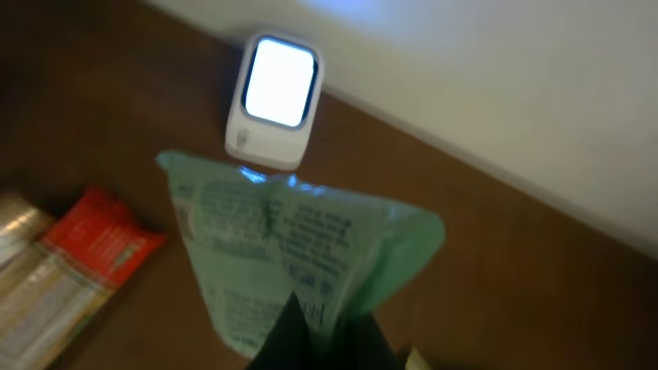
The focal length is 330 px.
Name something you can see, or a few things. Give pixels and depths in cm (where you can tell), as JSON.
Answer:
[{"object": "green packet", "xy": [298, 247]}, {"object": "scanner", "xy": [273, 95], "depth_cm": 36.7}]

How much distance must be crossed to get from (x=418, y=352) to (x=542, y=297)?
0.699ft

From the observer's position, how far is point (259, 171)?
41.4cm

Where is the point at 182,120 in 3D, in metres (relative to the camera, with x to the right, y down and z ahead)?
(-0.176, -0.077, 0.407)

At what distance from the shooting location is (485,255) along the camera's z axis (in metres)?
0.467

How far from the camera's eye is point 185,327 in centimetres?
34.0

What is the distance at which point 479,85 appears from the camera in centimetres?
37.3

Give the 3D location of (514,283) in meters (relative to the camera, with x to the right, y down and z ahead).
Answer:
(0.266, 0.140, 0.467)

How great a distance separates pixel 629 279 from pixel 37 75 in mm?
872

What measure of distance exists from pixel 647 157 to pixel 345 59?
36.4 centimetres

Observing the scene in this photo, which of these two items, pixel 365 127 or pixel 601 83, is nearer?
pixel 601 83

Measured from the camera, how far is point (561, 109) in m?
0.360

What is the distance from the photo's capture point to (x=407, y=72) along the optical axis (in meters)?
0.396

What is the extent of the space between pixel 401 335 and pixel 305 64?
339mm

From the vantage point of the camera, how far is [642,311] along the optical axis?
51.3cm

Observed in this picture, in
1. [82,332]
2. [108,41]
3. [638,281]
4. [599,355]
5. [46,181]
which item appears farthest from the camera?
[638,281]

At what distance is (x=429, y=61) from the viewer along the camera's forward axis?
0.369 metres

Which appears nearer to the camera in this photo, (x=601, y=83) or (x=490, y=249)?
(x=601, y=83)
